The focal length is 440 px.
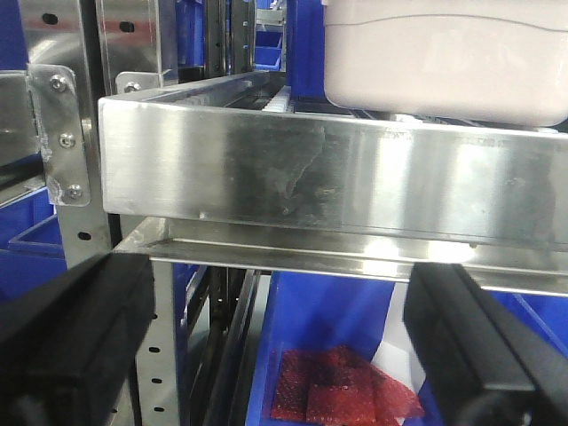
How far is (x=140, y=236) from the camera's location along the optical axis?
31.4cm

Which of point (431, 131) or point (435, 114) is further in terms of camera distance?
point (435, 114)

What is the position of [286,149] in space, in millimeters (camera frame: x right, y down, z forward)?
(6, -26, 251)

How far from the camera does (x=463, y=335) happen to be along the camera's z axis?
84mm

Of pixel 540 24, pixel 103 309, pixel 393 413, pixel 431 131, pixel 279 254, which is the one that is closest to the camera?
pixel 103 309

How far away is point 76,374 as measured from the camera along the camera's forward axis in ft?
0.233

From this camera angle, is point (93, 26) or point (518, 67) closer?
point (93, 26)

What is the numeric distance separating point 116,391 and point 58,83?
326 millimetres

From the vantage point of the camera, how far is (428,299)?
100 millimetres

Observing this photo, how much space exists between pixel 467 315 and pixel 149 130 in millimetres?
200

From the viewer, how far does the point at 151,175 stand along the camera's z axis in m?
0.254

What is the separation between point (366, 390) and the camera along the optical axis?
0.801 meters

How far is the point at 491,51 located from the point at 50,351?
1.569ft

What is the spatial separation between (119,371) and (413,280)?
0.232 feet

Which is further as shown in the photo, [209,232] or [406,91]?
[406,91]

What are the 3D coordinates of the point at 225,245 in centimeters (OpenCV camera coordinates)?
(-3.5, 3.6, 31.0)

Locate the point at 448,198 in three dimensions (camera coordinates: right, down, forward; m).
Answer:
(0.101, 0.002, 0.258)

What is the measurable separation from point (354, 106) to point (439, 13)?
4.83 inches

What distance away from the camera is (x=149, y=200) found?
0.846 ft

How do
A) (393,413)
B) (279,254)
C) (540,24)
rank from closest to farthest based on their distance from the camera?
1. (279,254)
2. (540,24)
3. (393,413)

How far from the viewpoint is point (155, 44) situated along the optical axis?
13.79 inches

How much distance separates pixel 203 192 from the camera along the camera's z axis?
25.7 cm

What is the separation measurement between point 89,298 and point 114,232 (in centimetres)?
33.7
